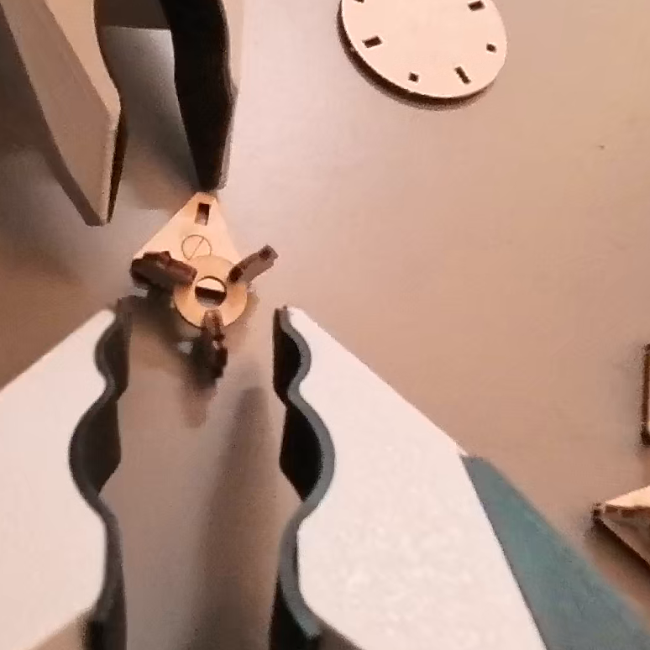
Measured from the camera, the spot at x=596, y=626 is 0.074 m away.
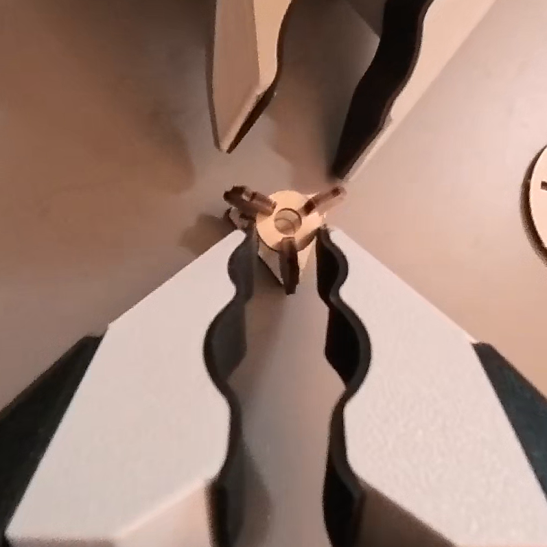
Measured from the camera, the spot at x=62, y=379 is 0.086 m away.
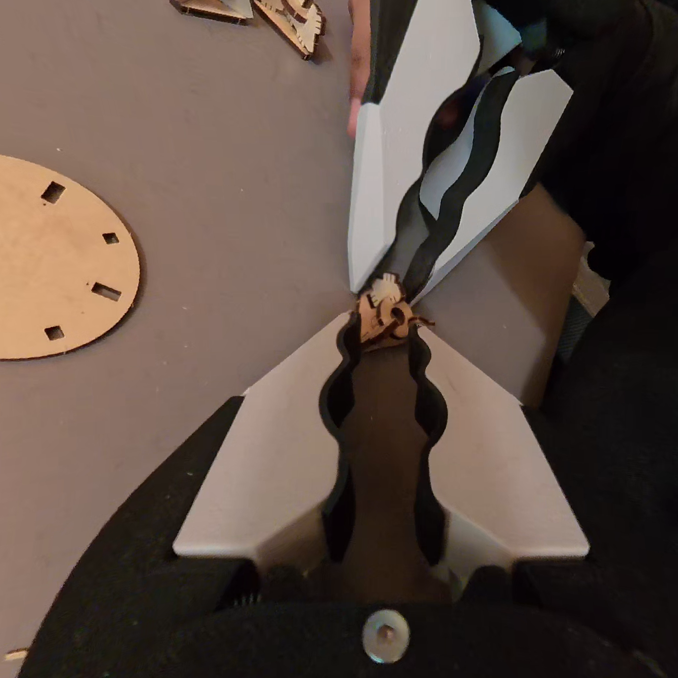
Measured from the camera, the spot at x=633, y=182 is 0.267 m away.
